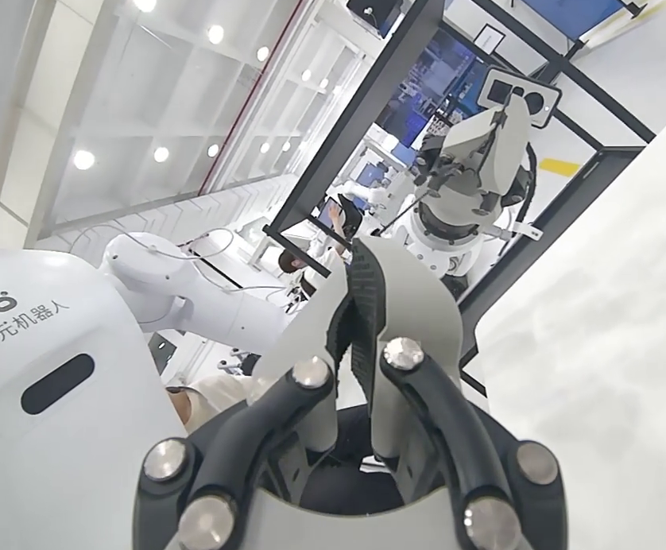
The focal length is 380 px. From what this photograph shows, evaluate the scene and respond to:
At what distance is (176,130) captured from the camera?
166.29 inches

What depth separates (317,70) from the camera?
4853 millimetres

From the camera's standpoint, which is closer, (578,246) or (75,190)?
(578,246)

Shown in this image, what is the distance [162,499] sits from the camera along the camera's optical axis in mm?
70

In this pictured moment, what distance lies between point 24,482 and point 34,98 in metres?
3.552

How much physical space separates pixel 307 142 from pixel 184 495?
5.654m

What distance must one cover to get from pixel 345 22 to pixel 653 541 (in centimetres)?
531.5

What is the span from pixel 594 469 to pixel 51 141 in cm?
375.1

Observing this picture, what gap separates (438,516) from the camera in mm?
66

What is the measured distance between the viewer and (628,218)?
0.425 meters

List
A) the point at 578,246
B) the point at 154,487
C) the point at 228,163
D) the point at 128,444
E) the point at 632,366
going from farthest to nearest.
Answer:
the point at 228,163 → the point at 578,246 → the point at 128,444 → the point at 632,366 → the point at 154,487

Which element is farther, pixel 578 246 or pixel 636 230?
pixel 578 246

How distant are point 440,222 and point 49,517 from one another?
15.92 inches

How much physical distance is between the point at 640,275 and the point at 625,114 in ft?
1.921

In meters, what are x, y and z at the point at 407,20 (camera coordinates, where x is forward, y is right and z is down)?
(0.772, 0.151, -0.537)

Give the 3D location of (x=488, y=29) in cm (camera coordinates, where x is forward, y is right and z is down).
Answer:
(240.2, 103.0, -164.4)

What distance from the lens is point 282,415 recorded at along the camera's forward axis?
79 mm

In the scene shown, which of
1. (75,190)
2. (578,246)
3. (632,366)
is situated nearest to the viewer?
(632,366)

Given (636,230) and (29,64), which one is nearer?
(636,230)

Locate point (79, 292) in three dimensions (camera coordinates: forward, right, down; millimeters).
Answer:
(390, -242, 18)

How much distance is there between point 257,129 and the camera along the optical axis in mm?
5014

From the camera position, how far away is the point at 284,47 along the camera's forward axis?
14.412 ft

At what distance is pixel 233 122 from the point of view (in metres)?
4.856
